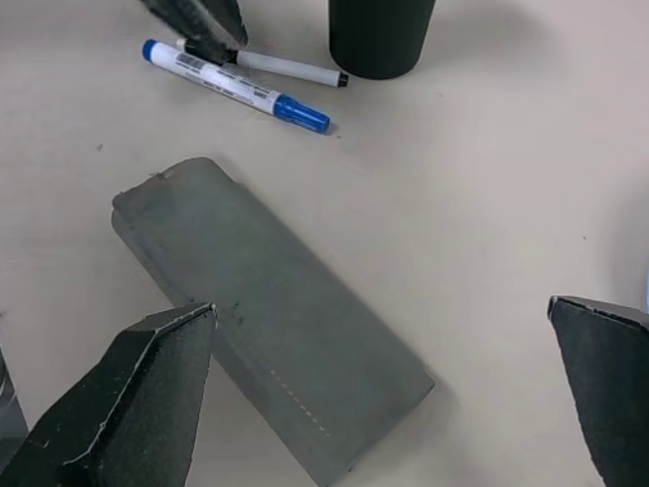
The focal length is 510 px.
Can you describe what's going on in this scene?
A gripper's two dark, angular fingers reach in over a pale, slightly dirty surface. A flat, worn grey case or block lies diagonally on it, with two markers and a dark cup-like container further back. Another dark object pokes in at the top edge, over the markers.

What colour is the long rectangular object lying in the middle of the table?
Dark grey

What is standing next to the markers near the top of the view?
A dark, round container that looks like a cup is next to the markers.

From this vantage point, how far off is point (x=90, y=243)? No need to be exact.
23 cm

